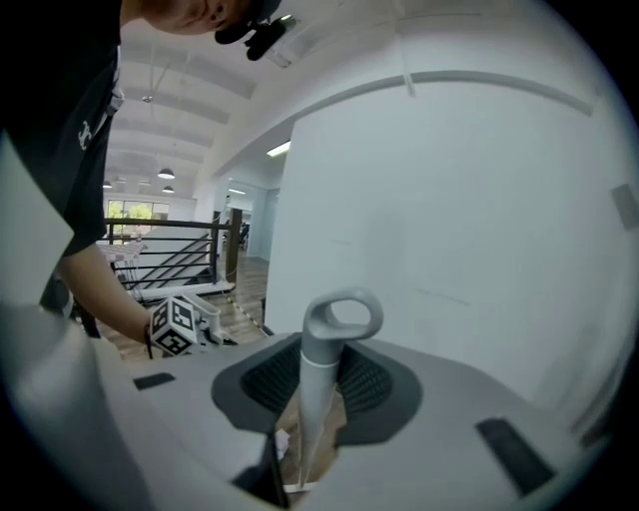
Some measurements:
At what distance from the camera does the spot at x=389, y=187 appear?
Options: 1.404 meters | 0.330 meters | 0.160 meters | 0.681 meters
0.681 meters
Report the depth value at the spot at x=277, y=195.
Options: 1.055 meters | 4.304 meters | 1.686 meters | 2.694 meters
4.304 meters
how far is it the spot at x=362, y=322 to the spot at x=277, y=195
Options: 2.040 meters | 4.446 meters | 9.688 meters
4.446 meters
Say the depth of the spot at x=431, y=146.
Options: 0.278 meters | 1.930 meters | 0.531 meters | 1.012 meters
0.531 meters
